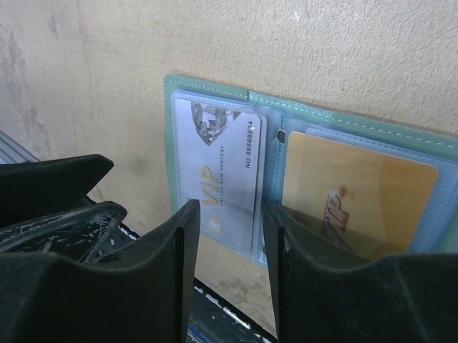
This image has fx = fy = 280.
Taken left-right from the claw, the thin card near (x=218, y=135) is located 0.007 meters left.
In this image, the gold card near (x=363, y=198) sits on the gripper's right.
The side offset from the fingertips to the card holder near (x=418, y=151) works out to 0.065 meters right.
